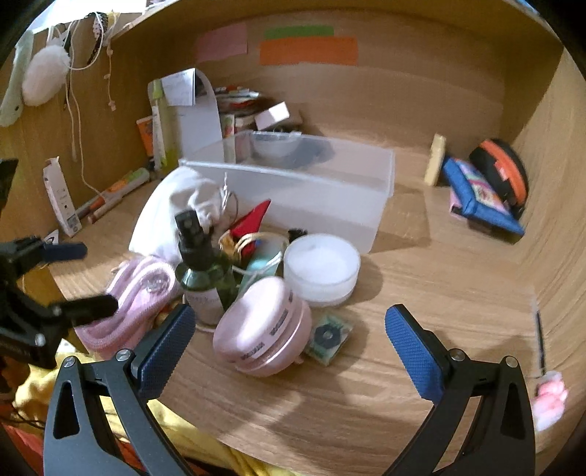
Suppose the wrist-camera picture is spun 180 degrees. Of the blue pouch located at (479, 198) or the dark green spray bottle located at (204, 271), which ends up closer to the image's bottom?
the blue pouch

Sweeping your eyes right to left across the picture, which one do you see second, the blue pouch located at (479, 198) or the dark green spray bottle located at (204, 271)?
the dark green spray bottle

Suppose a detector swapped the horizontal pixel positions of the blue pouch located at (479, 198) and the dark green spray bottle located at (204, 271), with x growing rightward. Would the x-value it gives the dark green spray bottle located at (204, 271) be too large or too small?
too large

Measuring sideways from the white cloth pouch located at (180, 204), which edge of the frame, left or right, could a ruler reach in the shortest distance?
left

